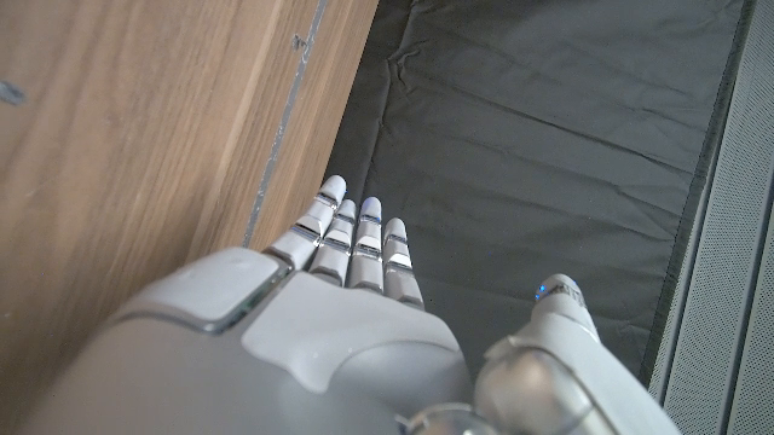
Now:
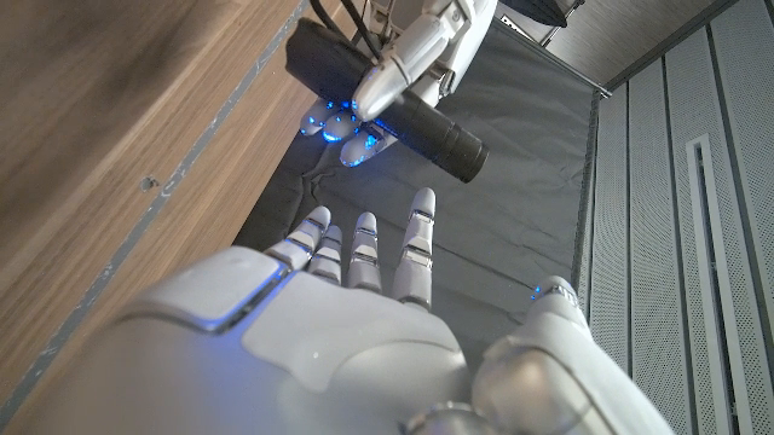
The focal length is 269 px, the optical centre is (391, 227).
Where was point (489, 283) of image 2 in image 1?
[595, 156]
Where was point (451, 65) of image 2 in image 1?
out of view
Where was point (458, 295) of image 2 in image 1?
[559, 170]
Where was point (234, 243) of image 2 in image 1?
[337, 136]
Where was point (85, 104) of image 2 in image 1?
out of view
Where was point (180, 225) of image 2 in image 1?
[311, 100]
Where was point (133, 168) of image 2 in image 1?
[288, 22]
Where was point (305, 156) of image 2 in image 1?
[388, 37]
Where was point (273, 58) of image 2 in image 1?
out of view
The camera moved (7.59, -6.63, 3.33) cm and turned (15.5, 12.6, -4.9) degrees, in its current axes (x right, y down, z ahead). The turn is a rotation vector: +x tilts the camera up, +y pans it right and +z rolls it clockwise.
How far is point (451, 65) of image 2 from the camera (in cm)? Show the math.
Match in image 1: out of view, so can't triangulate
Depth ≈ 19.6 cm
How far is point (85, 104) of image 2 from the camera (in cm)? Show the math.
Match in image 1: out of view, so can't triangulate
Depth ≈ 16.4 cm
